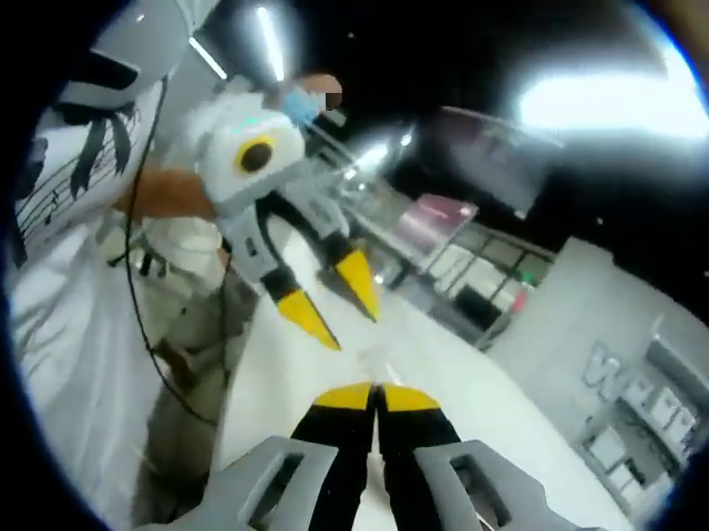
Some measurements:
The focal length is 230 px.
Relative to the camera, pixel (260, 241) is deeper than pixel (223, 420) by 7.3 cm.
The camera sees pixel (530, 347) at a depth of 215.2 cm.
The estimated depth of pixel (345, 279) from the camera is 15.9 cm.
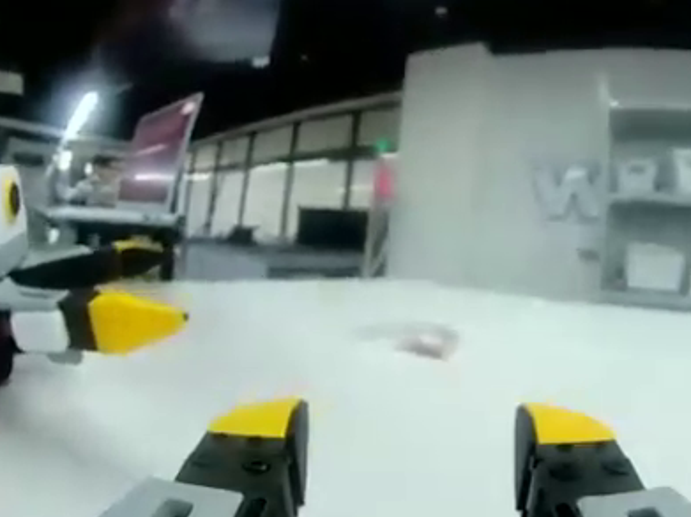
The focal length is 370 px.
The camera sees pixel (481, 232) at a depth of 267.4 cm.
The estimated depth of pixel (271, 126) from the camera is 488.8 cm.
